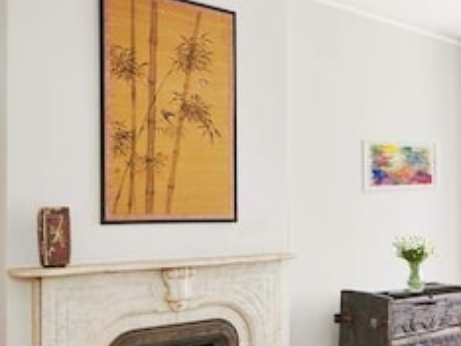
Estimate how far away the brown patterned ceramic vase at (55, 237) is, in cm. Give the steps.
Edges: (53, 207), (53, 267)
True size ≈ 27.1 cm
Apparent size = 267 − 207 = 60 px
Focal length ≈ 600 px
Depth = focal length × true size ÷ apparent size = 600 × 27.1 ÷ 60 = 271.0 cm
